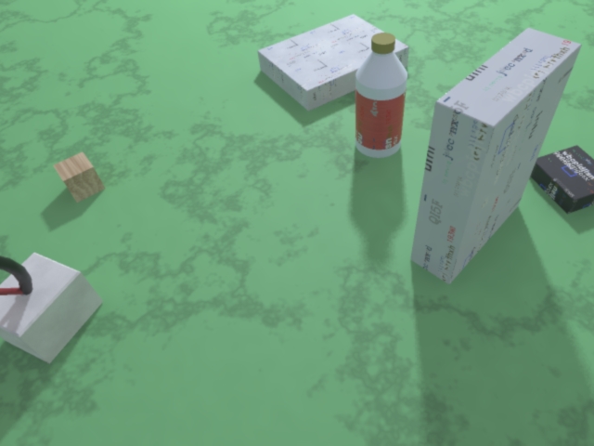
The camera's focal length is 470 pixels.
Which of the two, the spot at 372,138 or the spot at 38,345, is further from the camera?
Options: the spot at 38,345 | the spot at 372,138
the spot at 372,138
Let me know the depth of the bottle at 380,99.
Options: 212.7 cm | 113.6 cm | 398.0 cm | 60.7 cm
60.7 cm
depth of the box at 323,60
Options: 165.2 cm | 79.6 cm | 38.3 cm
79.6 cm
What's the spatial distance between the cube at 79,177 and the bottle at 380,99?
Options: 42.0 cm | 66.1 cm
42.0 cm
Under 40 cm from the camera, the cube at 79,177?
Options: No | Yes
No
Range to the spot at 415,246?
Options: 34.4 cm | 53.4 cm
53.4 cm
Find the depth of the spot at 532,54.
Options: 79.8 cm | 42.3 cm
42.3 cm
